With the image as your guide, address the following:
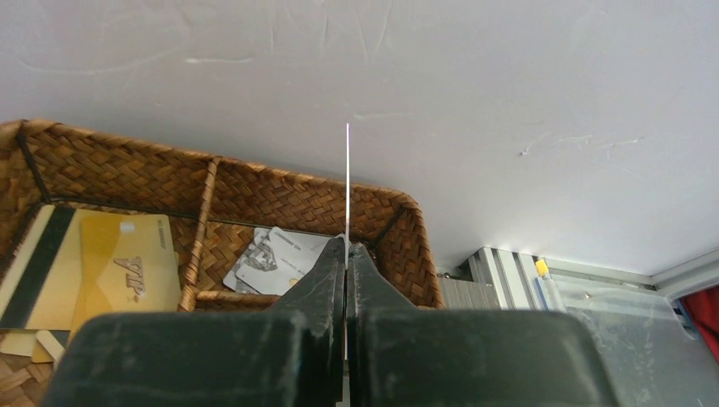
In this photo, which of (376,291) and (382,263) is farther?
(382,263)

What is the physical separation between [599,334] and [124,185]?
0.47 metres

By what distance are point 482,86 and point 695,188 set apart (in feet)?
0.87

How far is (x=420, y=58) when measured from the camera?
212 mm

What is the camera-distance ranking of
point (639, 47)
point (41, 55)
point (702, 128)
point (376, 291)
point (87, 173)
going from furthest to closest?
1. point (702, 128)
2. point (87, 173)
3. point (639, 47)
4. point (41, 55)
5. point (376, 291)

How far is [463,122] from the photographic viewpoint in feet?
0.83

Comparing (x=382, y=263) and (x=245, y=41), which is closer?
(x=245, y=41)

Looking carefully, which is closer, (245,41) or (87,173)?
(245,41)

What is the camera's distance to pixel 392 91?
0.23 meters

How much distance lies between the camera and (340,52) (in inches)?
8.10

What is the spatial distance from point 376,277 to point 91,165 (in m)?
0.22

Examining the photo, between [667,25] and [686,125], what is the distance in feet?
0.34

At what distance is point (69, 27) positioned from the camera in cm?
18.4

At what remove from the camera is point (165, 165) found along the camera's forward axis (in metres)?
0.24

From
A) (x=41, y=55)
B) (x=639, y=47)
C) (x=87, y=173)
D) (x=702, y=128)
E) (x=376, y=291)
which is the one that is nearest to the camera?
(x=376, y=291)

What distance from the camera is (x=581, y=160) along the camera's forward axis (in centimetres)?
29.4

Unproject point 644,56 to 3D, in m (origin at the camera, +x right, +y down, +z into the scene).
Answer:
(0.175, -0.092, 0.219)

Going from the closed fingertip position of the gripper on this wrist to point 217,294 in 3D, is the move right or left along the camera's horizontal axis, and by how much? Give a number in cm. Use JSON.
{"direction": "left", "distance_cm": 6.7}

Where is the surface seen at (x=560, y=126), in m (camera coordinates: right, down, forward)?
(0.148, -0.059, 0.263)

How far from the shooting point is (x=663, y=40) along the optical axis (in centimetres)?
21.1

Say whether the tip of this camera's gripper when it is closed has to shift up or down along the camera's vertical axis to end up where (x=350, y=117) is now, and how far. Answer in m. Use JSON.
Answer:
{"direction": "up", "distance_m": 0.078}

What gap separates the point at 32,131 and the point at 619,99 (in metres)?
0.36

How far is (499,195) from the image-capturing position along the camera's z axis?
12.86 inches

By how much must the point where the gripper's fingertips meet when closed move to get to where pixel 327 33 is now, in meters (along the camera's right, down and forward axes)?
(-0.012, -0.112, 0.047)

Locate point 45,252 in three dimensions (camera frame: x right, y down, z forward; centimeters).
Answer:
(-19.7, 2.8, 23.1)

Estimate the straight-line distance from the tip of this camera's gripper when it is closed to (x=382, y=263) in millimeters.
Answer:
172

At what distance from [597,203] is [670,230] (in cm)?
13.1
